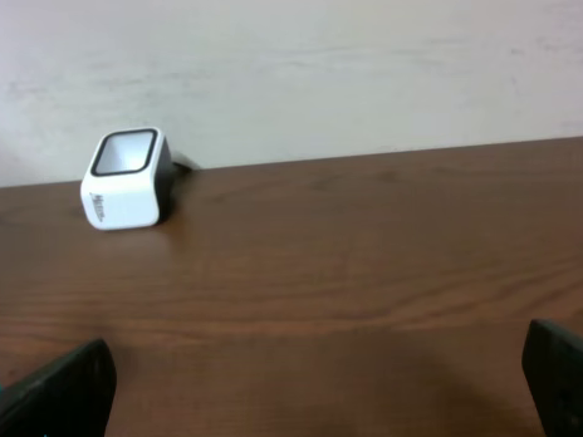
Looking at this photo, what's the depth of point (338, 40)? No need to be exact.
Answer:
52 cm
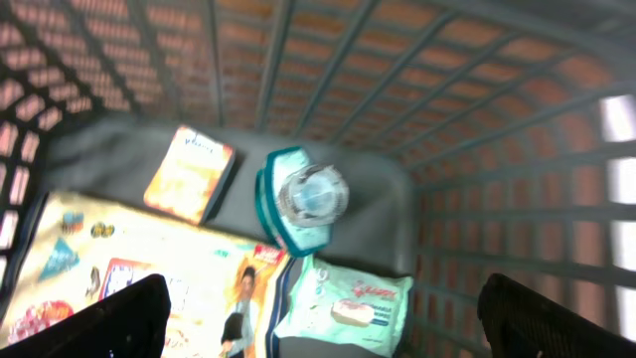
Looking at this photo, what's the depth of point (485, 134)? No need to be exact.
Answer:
24 cm
